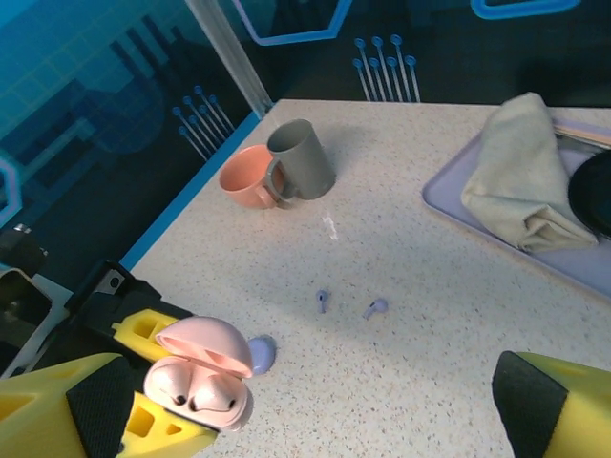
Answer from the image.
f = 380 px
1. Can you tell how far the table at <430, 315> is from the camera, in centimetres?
about 44.5 centimeters
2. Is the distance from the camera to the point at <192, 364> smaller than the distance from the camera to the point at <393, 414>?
yes
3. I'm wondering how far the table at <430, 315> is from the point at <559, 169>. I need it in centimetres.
about 25.4 centimeters
